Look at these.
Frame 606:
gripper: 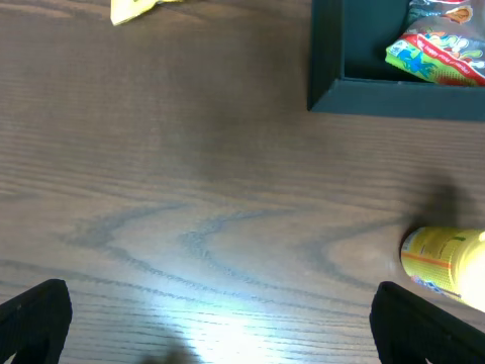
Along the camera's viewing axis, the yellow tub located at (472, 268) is 22.6 centimeters out.
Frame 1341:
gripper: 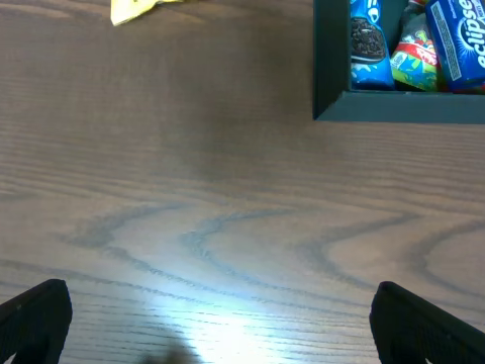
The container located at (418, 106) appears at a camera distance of 27.7 centimeters.
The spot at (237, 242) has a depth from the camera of 30.6 centimeters.
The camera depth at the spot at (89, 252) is 29.7 centimeters.
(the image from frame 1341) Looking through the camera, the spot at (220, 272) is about 30.3 centimeters away.
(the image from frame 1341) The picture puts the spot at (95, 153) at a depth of 30.5 centimeters.
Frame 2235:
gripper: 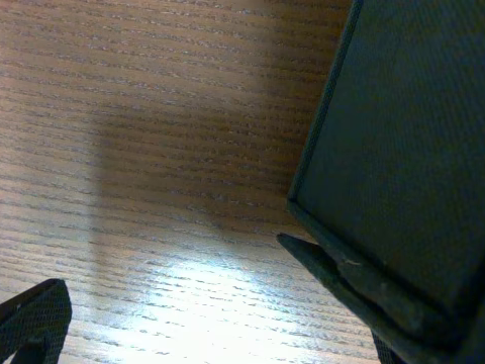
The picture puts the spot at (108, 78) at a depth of 10.7 centimeters.
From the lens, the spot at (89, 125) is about 10.9 centimeters away.
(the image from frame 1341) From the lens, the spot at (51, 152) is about 30.2 centimeters away.
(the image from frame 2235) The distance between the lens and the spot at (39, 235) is 11.2 centimeters.
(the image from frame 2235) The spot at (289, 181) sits 11.5 centimeters from the camera.
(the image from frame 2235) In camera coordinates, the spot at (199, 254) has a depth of 11.6 centimeters.
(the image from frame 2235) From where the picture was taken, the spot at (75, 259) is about 11.4 centimeters away.
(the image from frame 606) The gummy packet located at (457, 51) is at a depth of 28.3 centimeters.
